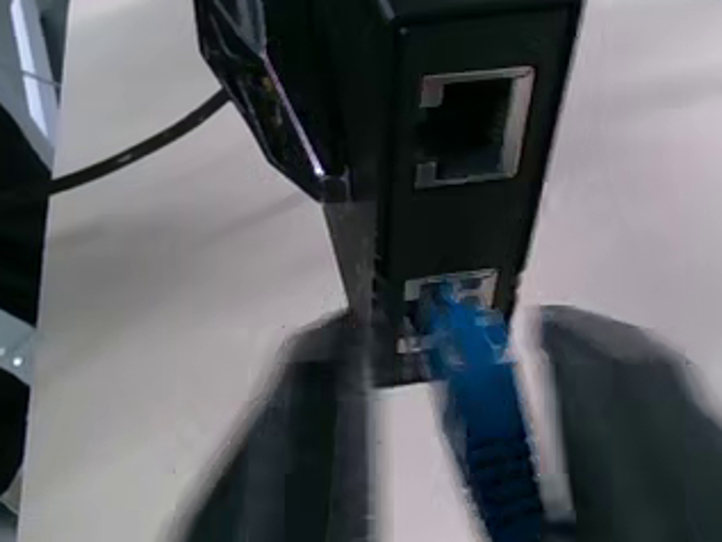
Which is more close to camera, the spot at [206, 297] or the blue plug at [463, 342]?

the blue plug at [463, 342]

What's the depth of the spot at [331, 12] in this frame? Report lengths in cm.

10.0cm

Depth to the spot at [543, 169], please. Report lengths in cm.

9.7cm

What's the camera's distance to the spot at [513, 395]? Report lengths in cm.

8.5cm

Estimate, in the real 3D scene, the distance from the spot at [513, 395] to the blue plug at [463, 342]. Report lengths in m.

0.009m

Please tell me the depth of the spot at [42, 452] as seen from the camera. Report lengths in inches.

10.6in

